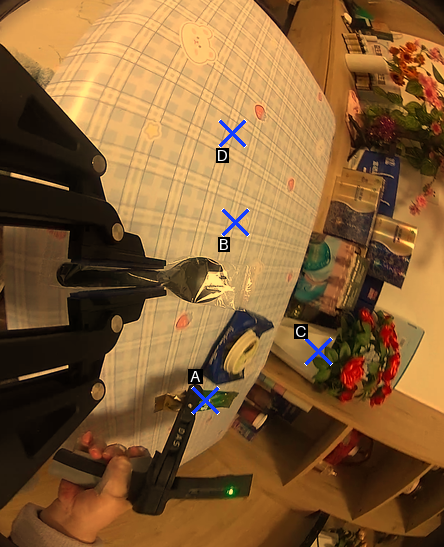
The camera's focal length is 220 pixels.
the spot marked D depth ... 243 millimetres.
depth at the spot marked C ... 548 millimetres.
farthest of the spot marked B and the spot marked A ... The spot marked B.
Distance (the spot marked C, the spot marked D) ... 562 millimetres.
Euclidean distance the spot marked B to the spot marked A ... 250 millimetres.
